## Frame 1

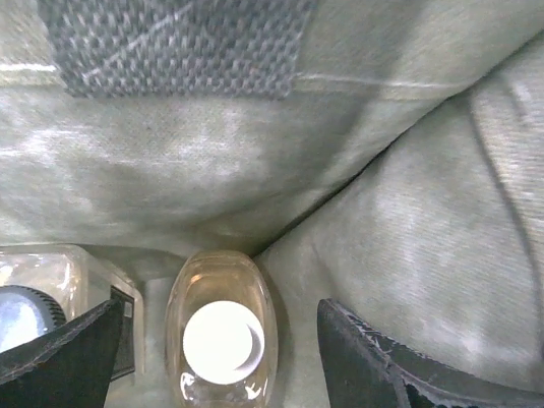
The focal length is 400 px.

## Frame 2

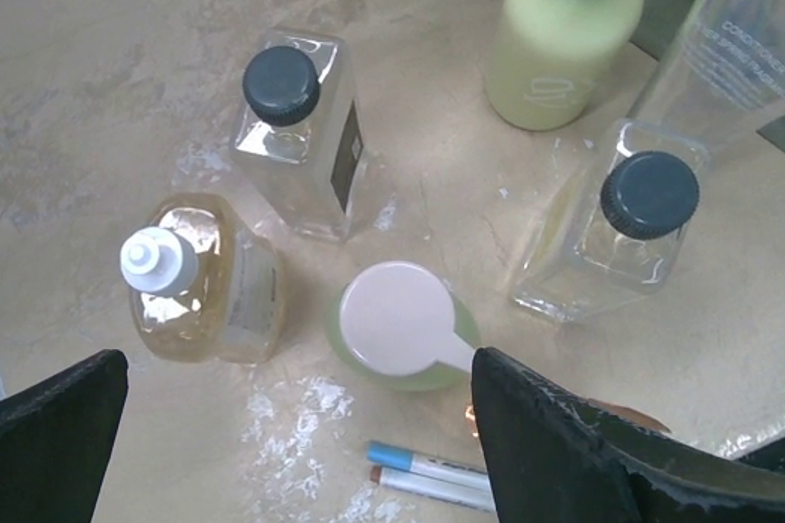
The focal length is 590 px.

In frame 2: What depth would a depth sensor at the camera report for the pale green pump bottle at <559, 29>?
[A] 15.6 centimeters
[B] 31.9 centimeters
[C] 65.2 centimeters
[B] 31.9 centimeters
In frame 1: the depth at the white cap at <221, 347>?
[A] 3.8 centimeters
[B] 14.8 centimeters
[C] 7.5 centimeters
[B] 14.8 centimeters
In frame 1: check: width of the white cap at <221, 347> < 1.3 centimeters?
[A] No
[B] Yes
[A] No
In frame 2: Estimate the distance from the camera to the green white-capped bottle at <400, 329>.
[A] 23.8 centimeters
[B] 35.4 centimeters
[A] 23.8 centimeters
